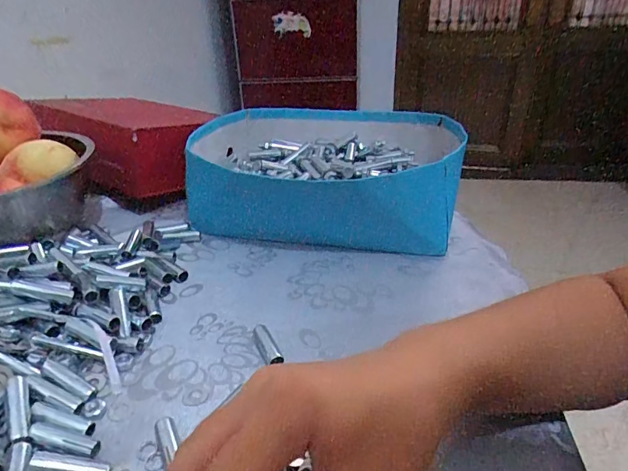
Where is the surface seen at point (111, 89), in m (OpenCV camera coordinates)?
(-0.626, -0.450, 1.351)

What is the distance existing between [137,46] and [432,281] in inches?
40.99

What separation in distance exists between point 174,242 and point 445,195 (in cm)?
28.2

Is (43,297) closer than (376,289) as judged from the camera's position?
Yes

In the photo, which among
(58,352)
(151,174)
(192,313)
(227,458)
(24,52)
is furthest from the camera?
(24,52)

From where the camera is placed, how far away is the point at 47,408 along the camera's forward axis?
0.882 ft

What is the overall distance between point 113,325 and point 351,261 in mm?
218

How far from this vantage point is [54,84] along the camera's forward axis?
1049mm

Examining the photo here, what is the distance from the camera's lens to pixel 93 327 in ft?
1.040

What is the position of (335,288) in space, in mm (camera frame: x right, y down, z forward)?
(19, 48, 391)

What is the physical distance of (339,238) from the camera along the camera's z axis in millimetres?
453

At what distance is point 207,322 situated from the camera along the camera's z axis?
14.06 inches

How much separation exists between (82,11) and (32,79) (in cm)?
20.1

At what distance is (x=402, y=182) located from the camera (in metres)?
0.416

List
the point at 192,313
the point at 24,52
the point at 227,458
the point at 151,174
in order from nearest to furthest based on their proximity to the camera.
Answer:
the point at 227,458
the point at 192,313
the point at 151,174
the point at 24,52

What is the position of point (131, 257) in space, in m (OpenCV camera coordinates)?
(-0.180, 0.022, 0.432)

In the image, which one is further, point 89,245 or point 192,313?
point 89,245

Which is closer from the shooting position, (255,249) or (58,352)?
(58,352)

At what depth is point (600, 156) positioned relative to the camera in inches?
22.62

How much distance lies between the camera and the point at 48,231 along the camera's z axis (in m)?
0.430

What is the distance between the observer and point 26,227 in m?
0.415

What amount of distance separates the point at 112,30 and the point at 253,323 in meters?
1.036

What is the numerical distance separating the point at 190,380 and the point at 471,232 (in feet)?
1.070
